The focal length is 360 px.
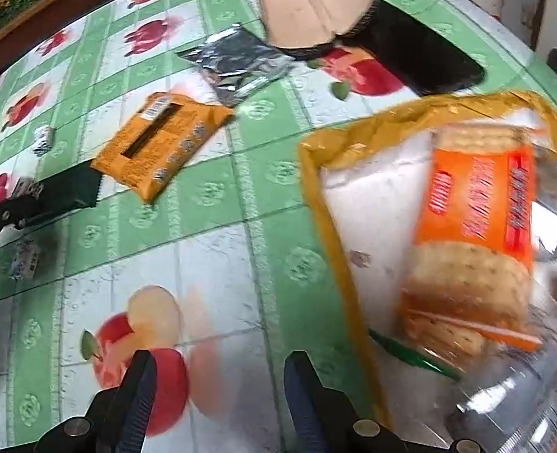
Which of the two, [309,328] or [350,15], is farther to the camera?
[350,15]

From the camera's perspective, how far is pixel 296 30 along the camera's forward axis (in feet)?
1.019

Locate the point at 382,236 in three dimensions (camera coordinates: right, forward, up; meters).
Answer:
(0.059, 0.194, -0.005)

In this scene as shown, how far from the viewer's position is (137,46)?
0.380 meters

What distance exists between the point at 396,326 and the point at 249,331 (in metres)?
0.078

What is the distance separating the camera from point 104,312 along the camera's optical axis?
205 mm

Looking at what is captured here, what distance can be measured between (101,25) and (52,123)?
0.252 m

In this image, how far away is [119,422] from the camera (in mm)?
71

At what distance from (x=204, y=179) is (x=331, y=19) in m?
0.203

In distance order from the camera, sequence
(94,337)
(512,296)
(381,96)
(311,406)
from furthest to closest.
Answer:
(381,96) → (94,337) → (512,296) → (311,406)

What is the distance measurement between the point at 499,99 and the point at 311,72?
0.154m

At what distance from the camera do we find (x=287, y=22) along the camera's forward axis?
0.321m

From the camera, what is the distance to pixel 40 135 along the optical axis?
30.8cm

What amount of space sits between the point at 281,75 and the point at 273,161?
0.097 metres

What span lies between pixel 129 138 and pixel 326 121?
0.490 feet

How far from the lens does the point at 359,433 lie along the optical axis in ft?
0.238

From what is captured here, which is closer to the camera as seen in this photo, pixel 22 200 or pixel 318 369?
pixel 318 369

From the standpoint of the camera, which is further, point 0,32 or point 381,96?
point 0,32

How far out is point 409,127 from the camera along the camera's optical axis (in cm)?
19.6

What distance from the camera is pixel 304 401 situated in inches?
3.64

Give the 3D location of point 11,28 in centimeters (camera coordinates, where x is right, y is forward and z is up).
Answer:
(-92.0, 87.8, 78.1)

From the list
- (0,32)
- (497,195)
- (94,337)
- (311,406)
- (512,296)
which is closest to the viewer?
(311,406)

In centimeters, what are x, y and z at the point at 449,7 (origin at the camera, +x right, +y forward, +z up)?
(18.6, 28.5, 22.7)
